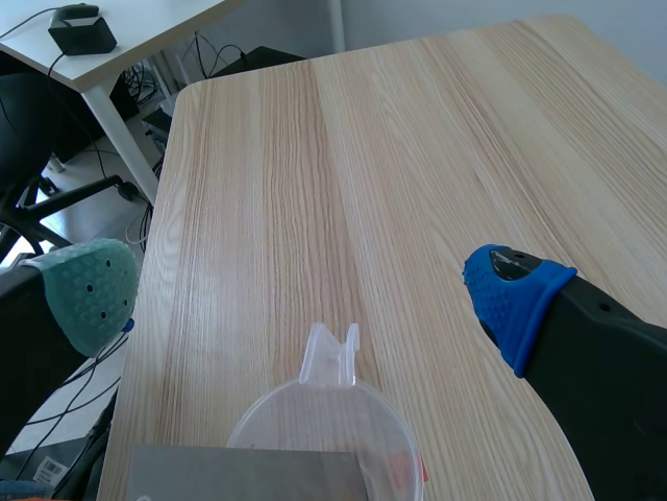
Identify whichever of the point at (x=363, y=149) and the point at (x=471, y=232) lies farther from the camera.
the point at (x=363, y=149)
Is the point at (x=608, y=270) less than 20 cm from the camera?
no
What distance is the point at (x=488, y=478) from the camera at? Measure in cm.
roughly 24.7 cm
Please tell me the depth of the point at (x=414, y=323) as seen from the camera. Measure in cm.
roughly 32.2 cm
In this picture, how far from the camera is the point at (x=618, y=132)? Measure in cm.
roughly 43.0 cm
